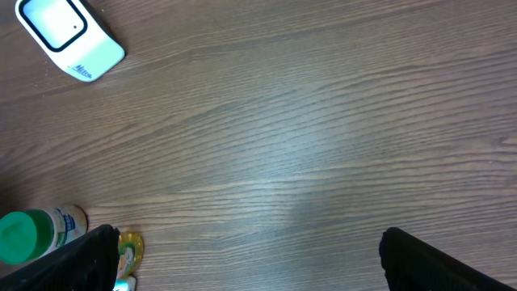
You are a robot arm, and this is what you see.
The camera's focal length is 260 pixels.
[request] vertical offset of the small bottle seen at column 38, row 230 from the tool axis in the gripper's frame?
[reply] 17.1 centimeters down
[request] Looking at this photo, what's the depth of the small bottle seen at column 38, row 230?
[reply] about 33.7 centimeters
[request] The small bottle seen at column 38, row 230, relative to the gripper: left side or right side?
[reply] left
